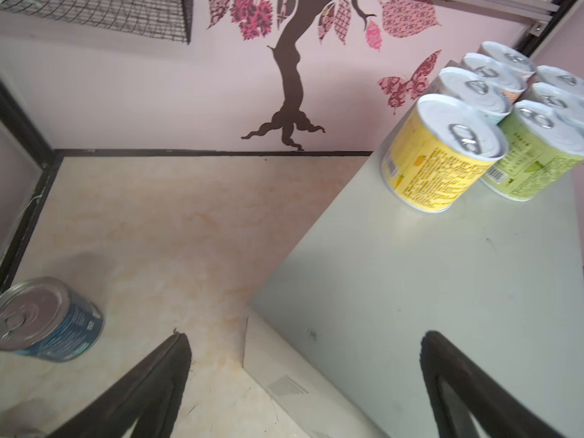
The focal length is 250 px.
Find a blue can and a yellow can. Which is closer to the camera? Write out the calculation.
Blue can: pixel (39, 321), depth ~ 31.2 cm
Yellow can: pixel (448, 143), depth ~ 17.4 cm
Compare the depths: 17.4 < 31.2
Answer: yellow can
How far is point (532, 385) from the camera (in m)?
0.152
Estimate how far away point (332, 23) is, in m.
0.544
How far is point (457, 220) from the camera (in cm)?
22.0
